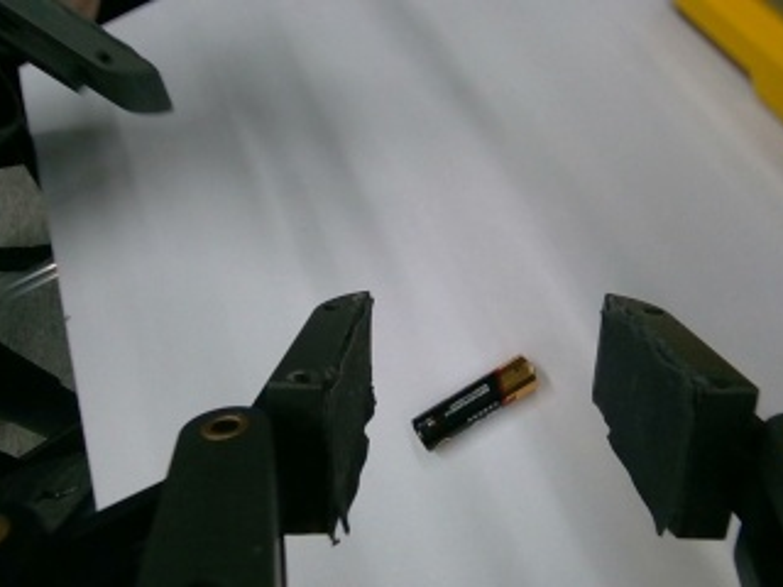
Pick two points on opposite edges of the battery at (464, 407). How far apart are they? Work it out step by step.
True span ≈ 4.8 cm
Opposite edges: (417, 434), (532, 369)
Span in the image = sqrt((532 - 417)^2 + (434 - 369)^2) = 132 px
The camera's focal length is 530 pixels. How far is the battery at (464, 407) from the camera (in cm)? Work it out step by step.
Distance from the camera = focal length * true span / span in the image = 530 * 4.8 / 132 = 19.3 cm
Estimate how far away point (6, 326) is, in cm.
104.7
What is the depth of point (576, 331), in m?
0.210
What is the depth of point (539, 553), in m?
0.181
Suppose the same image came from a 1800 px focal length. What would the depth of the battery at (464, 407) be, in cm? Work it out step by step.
Distance from the camera = focal length * true span / span in the image = 1800 * 4.8 / 132 = 65.5 cm
